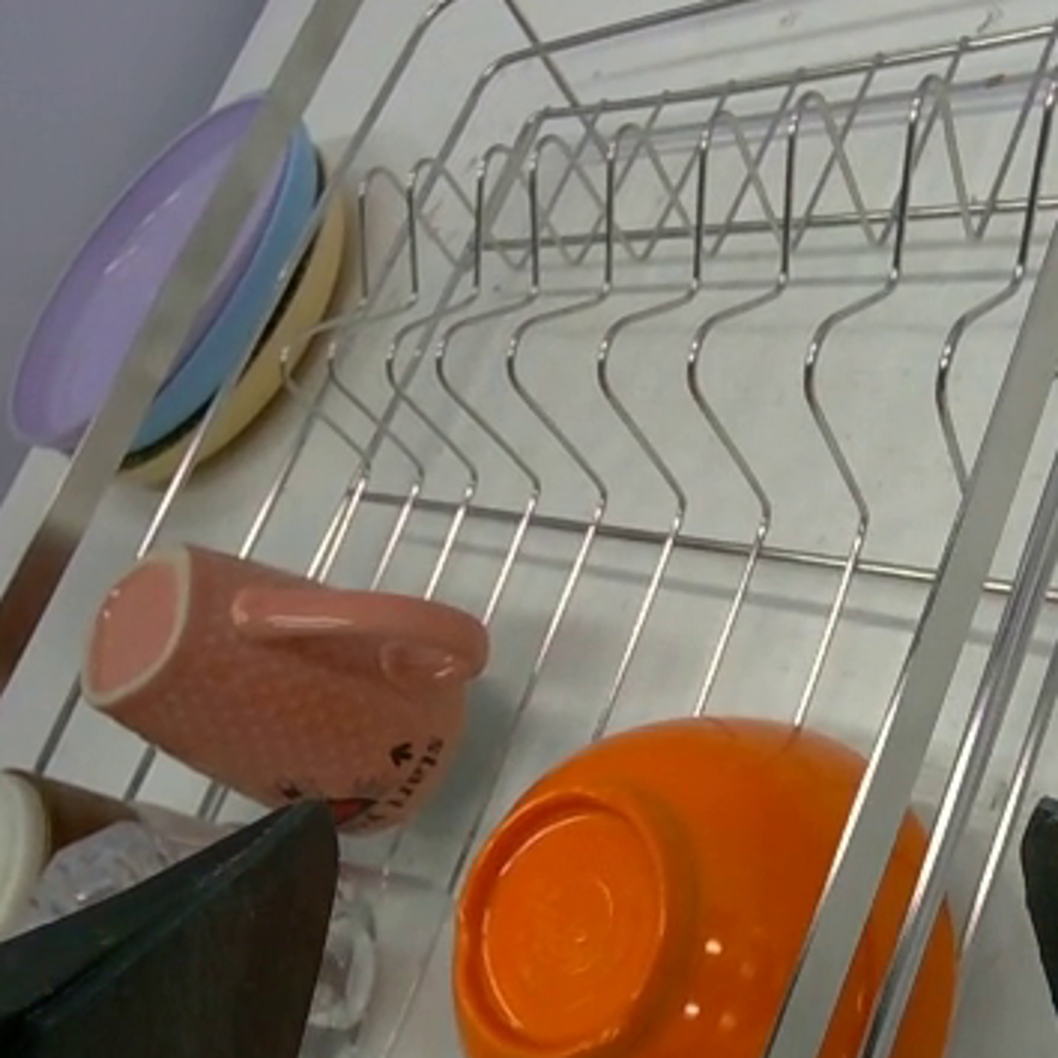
### the lavender plate at pixel <97, 309> or the pink mug at pixel <282, 682> nearer to camera
Answer in JSON.
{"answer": "pink mug"}

### Say the depth of the orange bowl at pixel <641, 898>. (in inches) Answer in JSON.
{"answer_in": 8.6}

### Length of the pink mug at pixel <282, 682> (longest side) (inches)? Answer in JSON.
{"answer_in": 4.0}

